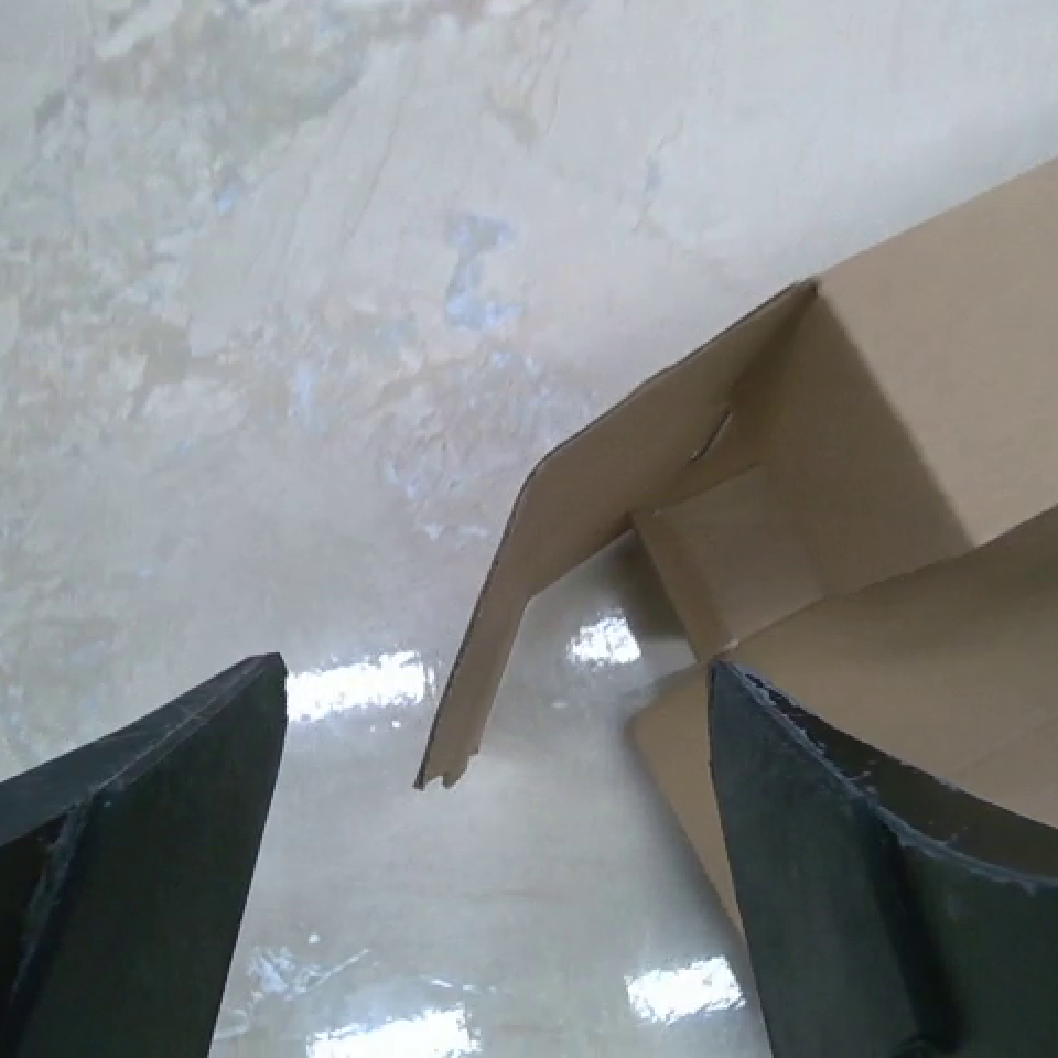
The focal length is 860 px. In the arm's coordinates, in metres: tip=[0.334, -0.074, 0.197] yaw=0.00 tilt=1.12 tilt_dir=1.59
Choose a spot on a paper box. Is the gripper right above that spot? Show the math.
Paper box: pixel (940, 386)
Spot straight below the gripper: (530, 735)
Offset right in the image ≈ 0.084 m
Offset up in the image ≈ 0.054 m
Image right, in the arm's axes = (cos(yaw), sin(yaw)) = (cos(0.00), sin(0.00)) = (1.000, 0.000)
Image up, in the arm's axes = (-sin(yaw), cos(yaw)) = (0.000, 1.000)
Move = offset right * image right + offset up * image up = 0.084 * (1.000, 0.000) + 0.054 * (0.000, 1.000) = (0.084, 0.054) m
Target = tip + move = (0.334, -0.074) + (0.084, 0.054) = (0.418, -0.020) m
Distance to move = sqrt(0.084^2 + 0.054^2) = 0.100 m
Lined up (within 0.02 m)? 0.100 >= 0.02, so no
